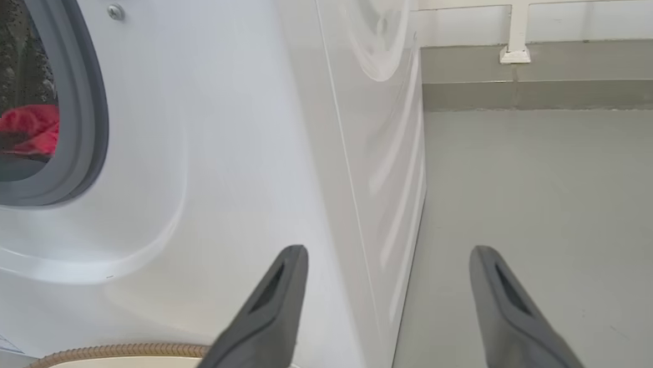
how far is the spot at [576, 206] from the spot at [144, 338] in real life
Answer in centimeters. Approximately 64.0 centimeters.
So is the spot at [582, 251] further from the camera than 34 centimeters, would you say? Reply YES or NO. YES
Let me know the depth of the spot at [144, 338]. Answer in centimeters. Somewhere near 43.4 centimeters.
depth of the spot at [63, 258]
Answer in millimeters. Somewhere near 403 millimeters.
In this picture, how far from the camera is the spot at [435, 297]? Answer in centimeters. Its depth is about 54.2 centimeters.
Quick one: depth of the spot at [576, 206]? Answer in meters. Maybe 0.627 meters.
